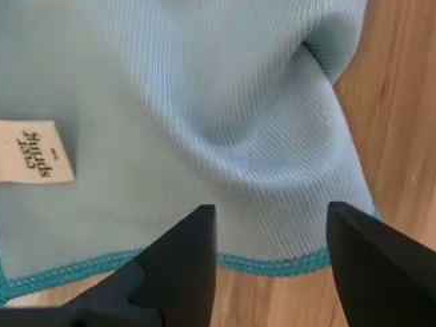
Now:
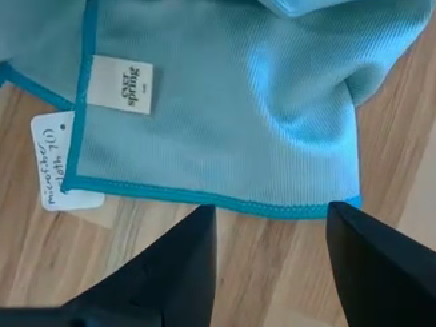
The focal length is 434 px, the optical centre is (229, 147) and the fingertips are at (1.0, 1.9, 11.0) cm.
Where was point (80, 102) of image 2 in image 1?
out of view
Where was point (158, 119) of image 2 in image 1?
[81, 182]
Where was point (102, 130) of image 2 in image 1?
[17, 212]
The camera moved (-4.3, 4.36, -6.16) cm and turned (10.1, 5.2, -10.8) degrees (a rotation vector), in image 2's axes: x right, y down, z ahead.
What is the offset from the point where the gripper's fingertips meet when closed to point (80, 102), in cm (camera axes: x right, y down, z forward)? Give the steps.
Match in image 1: out of view, so can't triangulate
Depth by eye ≈ 21.5 cm
Right of the camera = (x - centre x) × depth / focal length = (80 - 229) × 21.5 / 434 = -7.4 cm
Down from the camera = (y - centre y) × depth / focal length = (102 - 147) × 21.5 / 434 = -2.2 cm
Offset = (right, down, depth) - fingertips = (-7.4, -2.2, 21.5) - (1.0, 1.9, 11.0) = (-8.4, -4.1, 10.5) cm
If I closed now, would that point be between the fingertips? no
